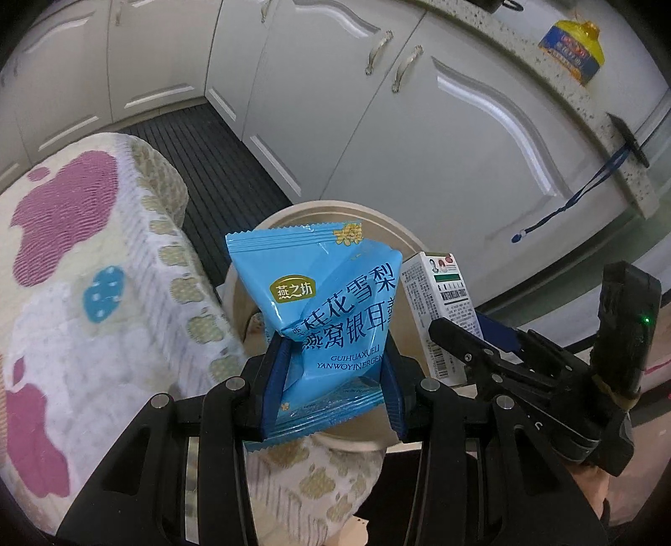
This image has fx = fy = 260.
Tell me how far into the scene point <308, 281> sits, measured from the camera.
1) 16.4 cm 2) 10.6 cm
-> 2)
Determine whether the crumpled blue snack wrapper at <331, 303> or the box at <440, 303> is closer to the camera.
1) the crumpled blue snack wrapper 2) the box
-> 1)
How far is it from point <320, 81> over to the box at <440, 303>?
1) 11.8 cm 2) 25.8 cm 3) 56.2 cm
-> 3)
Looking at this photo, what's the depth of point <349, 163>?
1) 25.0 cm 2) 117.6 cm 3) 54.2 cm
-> 3)
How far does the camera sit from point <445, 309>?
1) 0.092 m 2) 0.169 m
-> 2)
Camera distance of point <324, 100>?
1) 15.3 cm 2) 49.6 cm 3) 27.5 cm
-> 2)
